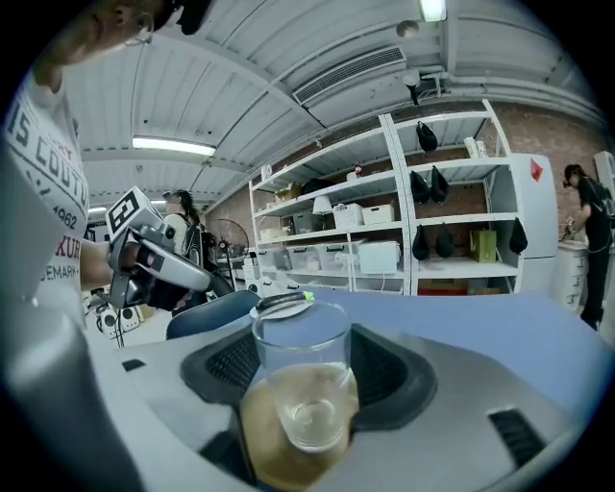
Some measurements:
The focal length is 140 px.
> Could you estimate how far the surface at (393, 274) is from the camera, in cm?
107.0cm
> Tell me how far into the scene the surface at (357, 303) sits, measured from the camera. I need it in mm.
359mm
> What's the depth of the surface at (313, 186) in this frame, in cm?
142.3cm
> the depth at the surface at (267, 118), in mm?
1648mm
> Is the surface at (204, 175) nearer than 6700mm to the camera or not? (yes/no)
yes
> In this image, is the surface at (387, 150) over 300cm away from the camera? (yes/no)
no
